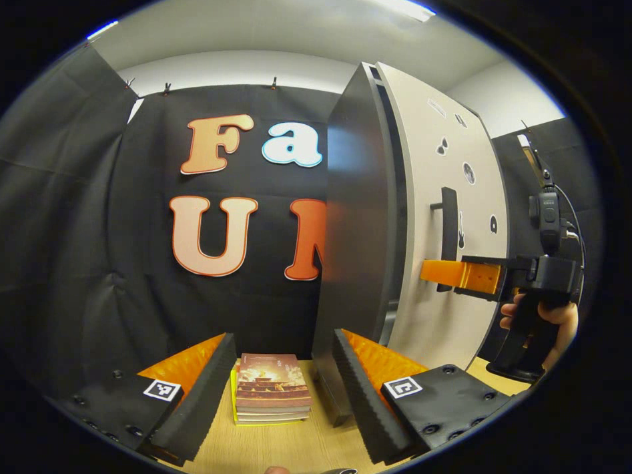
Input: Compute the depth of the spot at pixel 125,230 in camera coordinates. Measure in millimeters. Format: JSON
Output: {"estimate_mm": 551}
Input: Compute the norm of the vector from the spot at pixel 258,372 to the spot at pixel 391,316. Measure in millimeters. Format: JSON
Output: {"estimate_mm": 399}
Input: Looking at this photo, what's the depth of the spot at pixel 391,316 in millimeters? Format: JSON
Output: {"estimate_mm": 281}
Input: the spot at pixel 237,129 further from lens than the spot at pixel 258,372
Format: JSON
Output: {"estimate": true}
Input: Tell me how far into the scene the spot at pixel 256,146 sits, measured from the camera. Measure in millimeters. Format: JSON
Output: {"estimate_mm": 704}
